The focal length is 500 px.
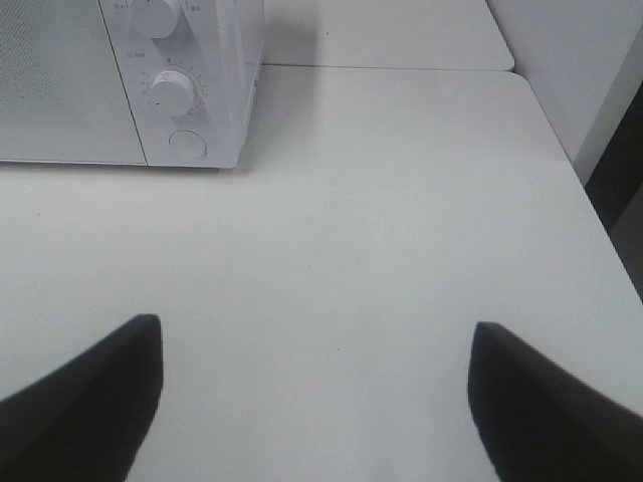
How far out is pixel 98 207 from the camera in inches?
19.55

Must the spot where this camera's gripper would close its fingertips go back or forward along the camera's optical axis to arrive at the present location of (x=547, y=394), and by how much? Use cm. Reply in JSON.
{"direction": "back", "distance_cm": 3.2}

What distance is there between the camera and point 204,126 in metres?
0.483

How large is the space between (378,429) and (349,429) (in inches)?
0.79

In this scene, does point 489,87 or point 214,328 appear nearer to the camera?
point 214,328

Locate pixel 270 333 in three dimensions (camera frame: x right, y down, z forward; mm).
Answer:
(-40, 89, 400)

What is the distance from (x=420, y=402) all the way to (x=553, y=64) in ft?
1.520

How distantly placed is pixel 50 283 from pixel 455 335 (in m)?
0.340

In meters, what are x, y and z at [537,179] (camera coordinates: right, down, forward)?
(0.232, -0.047, 0.543)

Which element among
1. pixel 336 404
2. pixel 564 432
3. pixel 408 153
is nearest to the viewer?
pixel 564 432

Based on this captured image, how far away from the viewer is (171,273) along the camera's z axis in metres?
0.441

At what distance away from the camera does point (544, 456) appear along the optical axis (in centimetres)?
8.9

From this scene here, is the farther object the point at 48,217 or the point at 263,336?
the point at 48,217

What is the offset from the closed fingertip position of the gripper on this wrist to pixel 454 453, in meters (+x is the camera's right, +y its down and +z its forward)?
(0.089, 0.123, 0.217)

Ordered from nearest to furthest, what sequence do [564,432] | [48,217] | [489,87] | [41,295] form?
[564,432]
[41,295]
[48,217]
[489,87]

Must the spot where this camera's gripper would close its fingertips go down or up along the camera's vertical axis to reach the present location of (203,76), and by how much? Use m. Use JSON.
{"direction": "up", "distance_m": 0.160}

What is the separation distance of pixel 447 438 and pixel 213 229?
27.2 cm

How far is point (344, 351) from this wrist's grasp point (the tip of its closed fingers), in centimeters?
27.9

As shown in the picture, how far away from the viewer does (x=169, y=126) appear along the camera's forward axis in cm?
48.5

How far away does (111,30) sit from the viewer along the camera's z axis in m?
0.418

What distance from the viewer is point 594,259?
0.464m

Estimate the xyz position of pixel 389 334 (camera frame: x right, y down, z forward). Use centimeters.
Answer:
(5.4, 9.0, 40.2)

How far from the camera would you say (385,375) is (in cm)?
37.6

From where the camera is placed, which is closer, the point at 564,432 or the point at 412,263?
the point at 564,432

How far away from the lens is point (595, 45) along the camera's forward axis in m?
0.528

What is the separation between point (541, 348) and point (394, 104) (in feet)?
1.167

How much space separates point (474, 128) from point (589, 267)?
0.732 feet
